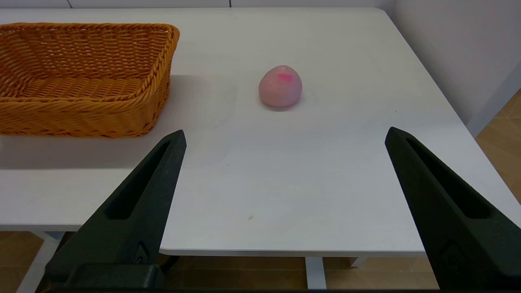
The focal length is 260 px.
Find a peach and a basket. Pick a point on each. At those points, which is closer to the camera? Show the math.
Peach: pixel (280, 86), depth: about 35.9 cm
Basket: pixel (81, 77), depth: about 43.1 cm
Comparison: 35.9 < 43.1
Closer: peach
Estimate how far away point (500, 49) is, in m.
0.326
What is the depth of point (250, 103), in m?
0.395
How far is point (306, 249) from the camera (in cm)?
24.8
